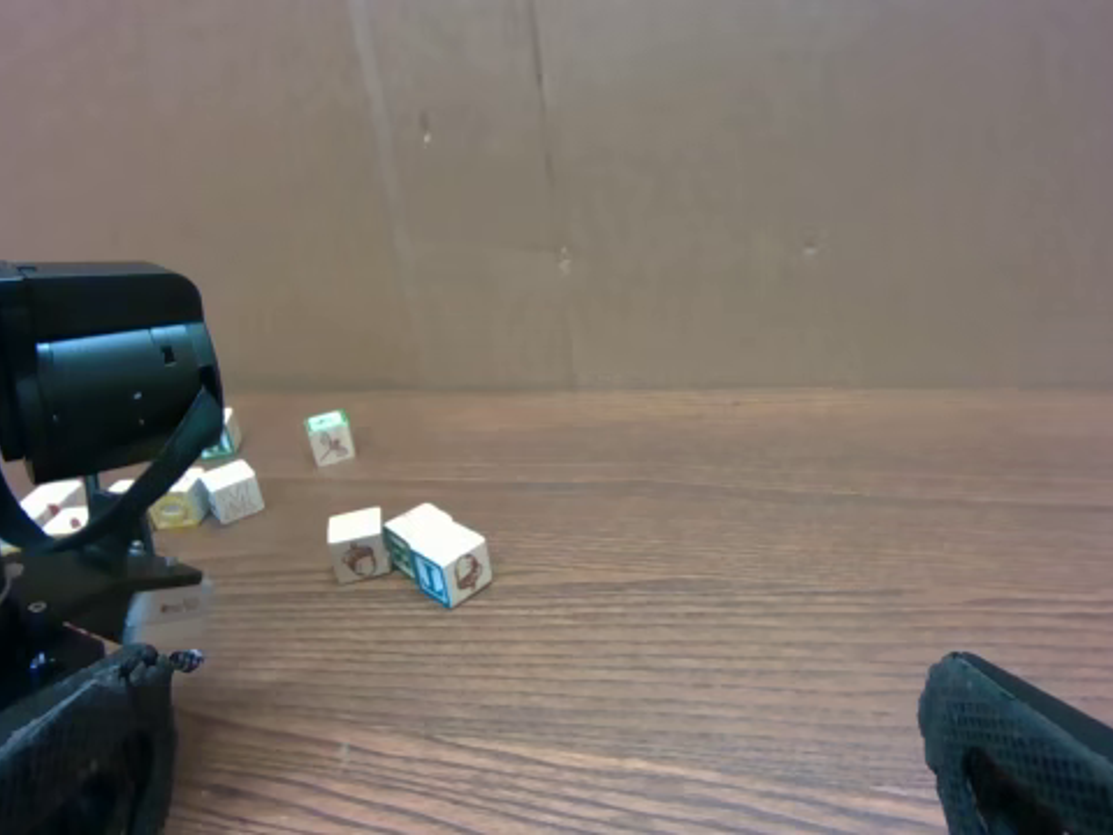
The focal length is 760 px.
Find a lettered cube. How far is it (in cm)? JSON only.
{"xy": [450, 555], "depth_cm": 39.8}
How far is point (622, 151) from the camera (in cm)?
56.6
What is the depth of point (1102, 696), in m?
0.307
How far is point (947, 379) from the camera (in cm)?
57.7
